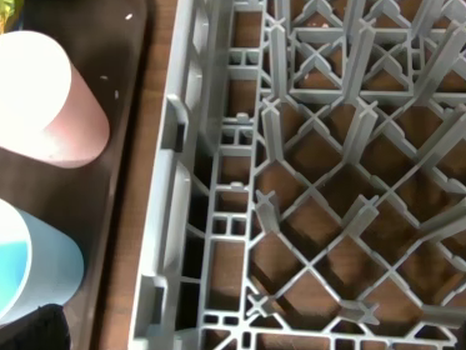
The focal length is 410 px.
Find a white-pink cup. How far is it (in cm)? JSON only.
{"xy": [26, 105], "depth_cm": 27.1}
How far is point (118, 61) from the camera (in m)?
0.345
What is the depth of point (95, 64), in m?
0.346
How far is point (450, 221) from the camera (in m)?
0.257
